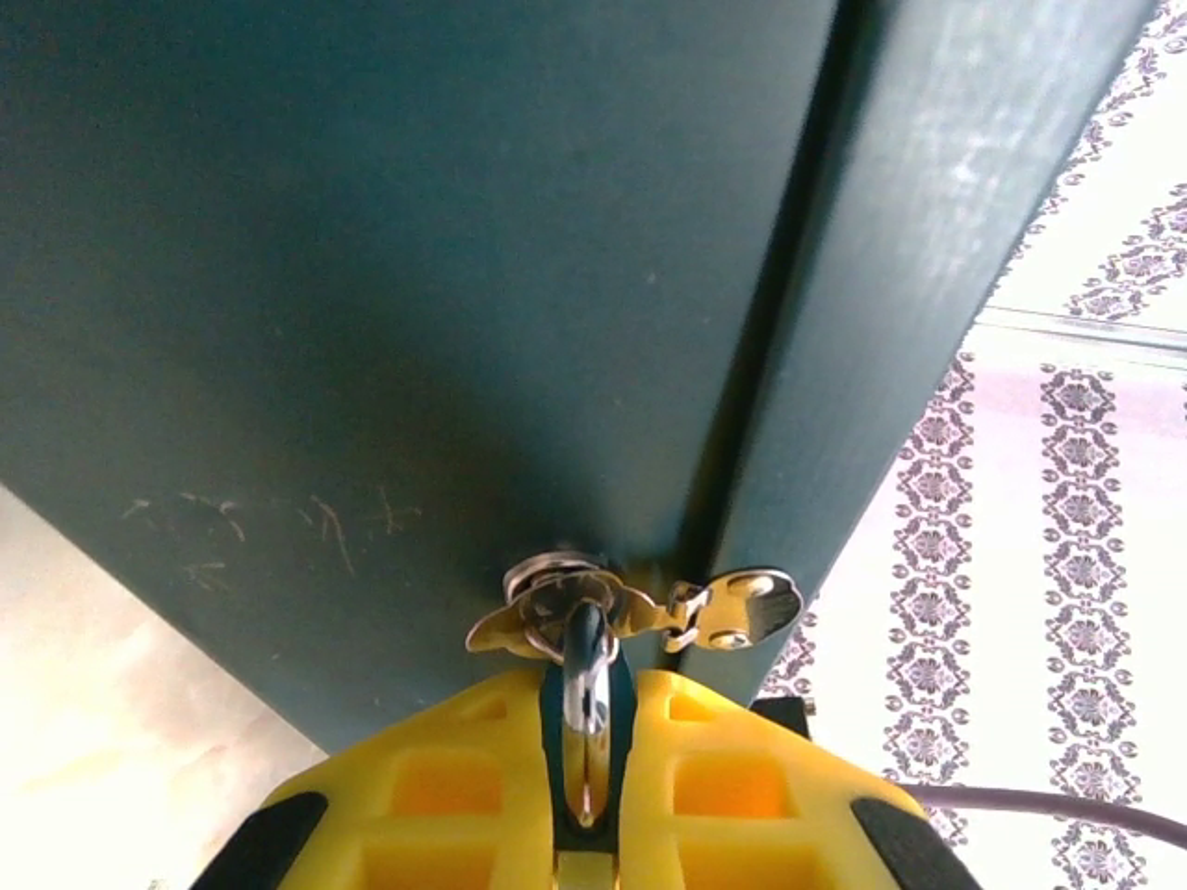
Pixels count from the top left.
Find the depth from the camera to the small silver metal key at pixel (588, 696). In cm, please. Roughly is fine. Around 7 cm.
